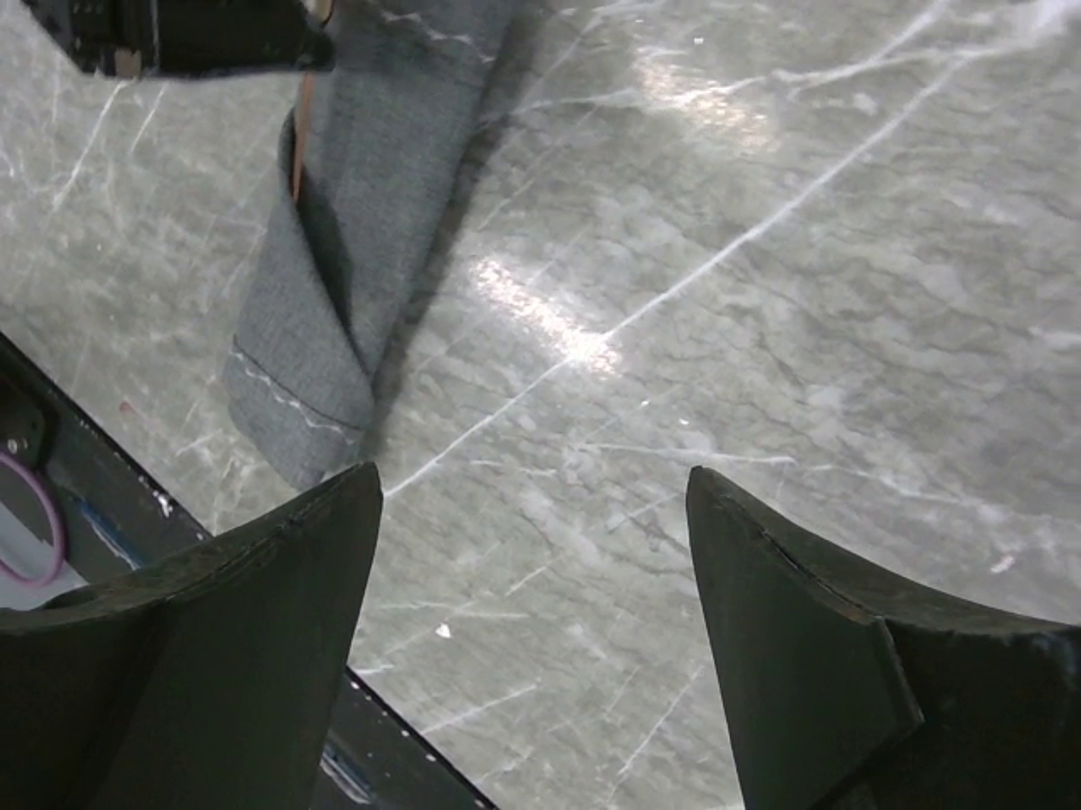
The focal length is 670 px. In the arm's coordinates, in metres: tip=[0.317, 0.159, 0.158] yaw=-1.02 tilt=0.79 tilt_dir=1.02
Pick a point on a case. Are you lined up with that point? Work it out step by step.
Case: at (391, 152)
Where the gripper would land if it went straight down: (688, 385)
Error right in the image: about -0.128 m
Error up in the image: about 0.099 m
Image right, in the arm's axes = (cos(yaw), sin(yaw)) = (cos(-1.02), sin(-1.02)) = (0.523, -0.852)
Image up, in the arm's axes = (-sin(yaw), cos(yaw)) = (0.852, 0.523)
Move = error right * image right + error up * image up = -0.128 * (0.523, -0.852) + 0.099 * (0.852, 0.523) = (0.017, 0.161) m
Target = tip + move = (0.317, 0.159) + (0.017, 0.161) = (0.334, 0.320) m
Length of the move = sqrt(0.017^2 + 0.161^2) = 0.162 m
Lined up (within 0.02 m)? 0.162 >= 0.02, so no
